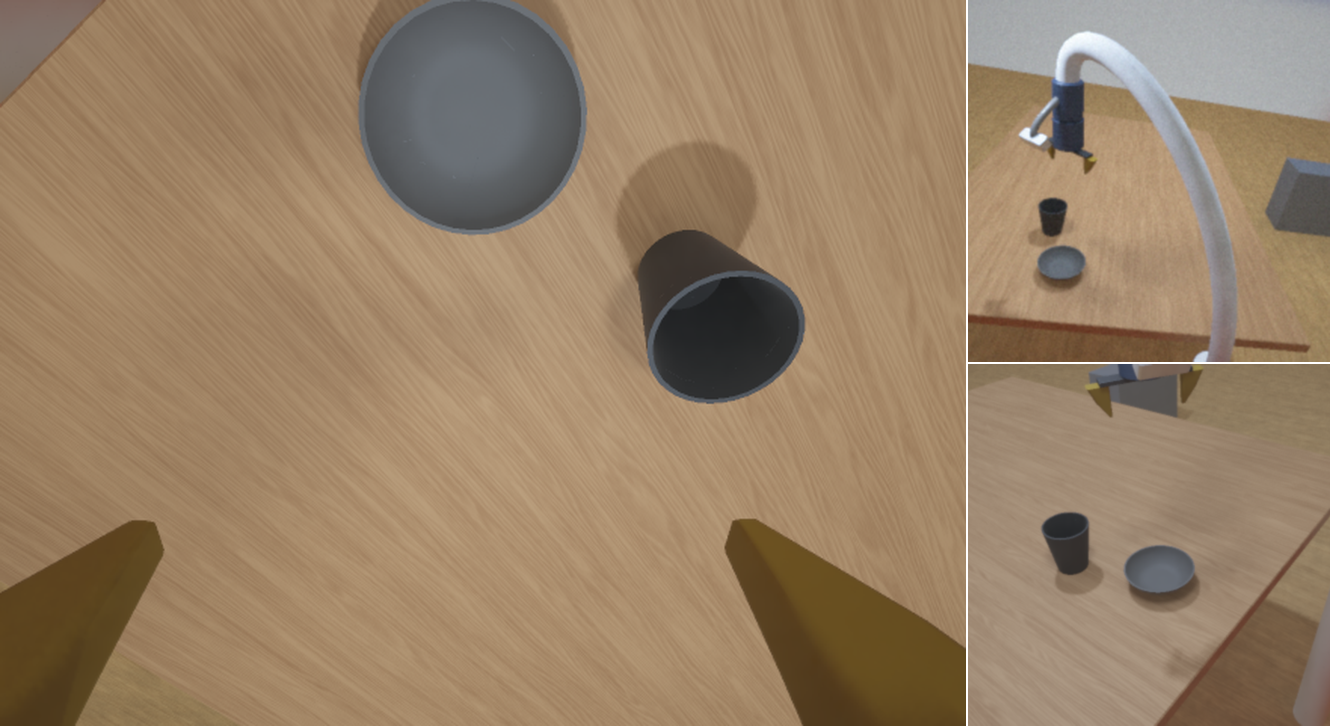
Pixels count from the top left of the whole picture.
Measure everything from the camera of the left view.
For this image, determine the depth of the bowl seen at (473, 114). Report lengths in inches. 13.5
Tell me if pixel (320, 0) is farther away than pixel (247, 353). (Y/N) N.
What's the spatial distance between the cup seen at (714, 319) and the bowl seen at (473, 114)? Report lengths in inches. 7.7
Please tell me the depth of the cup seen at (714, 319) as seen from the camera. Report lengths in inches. 15.3
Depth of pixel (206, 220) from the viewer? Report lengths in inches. 15.1
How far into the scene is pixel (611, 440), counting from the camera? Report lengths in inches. 18.7
